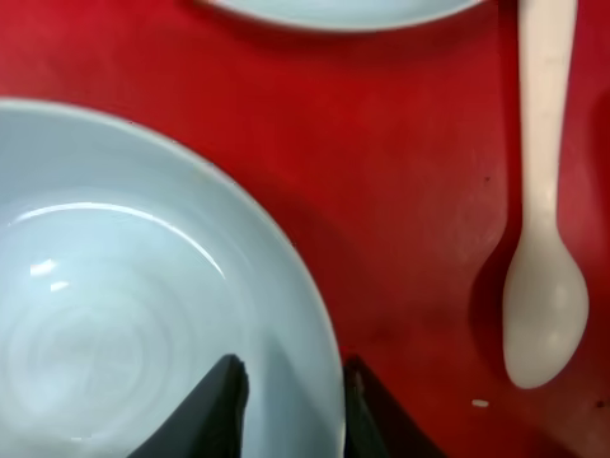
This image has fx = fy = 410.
Prompt: I'd like the distance from the camera to the light blue bowl at (79,293). Roughly is fine. Write numbers in words.
Response: eleven centimetres

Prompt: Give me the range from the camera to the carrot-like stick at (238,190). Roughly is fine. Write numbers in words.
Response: not visible

